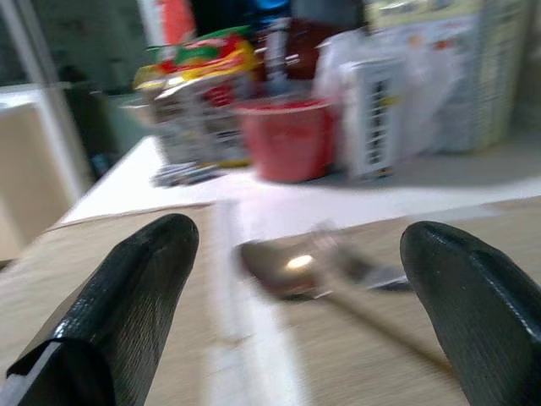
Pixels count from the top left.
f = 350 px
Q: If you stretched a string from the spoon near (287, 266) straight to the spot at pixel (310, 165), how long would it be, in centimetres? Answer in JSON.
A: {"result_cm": 15.9}
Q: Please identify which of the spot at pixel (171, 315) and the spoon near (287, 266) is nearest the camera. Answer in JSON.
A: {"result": "spot at pixel (171, 315)"}
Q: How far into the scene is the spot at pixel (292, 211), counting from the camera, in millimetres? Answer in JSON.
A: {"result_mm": 316}
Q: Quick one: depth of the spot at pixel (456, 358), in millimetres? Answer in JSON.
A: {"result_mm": 77}
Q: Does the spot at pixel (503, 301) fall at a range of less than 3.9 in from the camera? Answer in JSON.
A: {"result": true}
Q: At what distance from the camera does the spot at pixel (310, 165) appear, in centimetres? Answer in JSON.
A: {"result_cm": 36.3}
